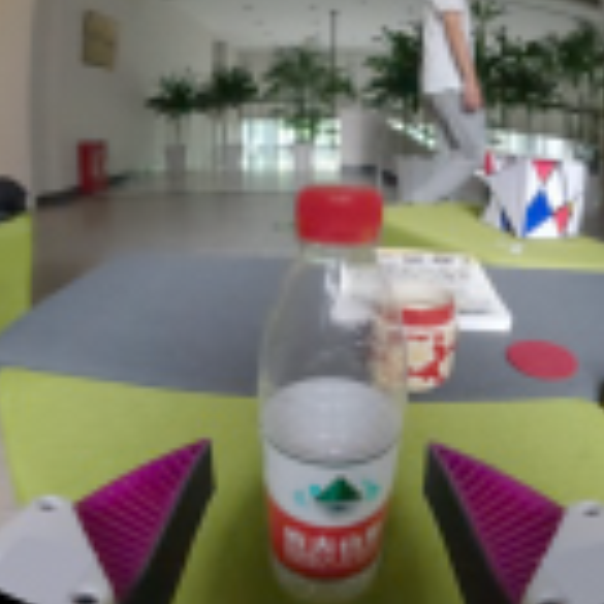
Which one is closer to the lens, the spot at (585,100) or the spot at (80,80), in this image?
spot at (585,100)

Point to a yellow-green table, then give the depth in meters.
(570,425), 0.36 m

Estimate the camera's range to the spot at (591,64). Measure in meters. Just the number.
3.14

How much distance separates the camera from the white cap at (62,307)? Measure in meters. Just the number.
no white cap in this image

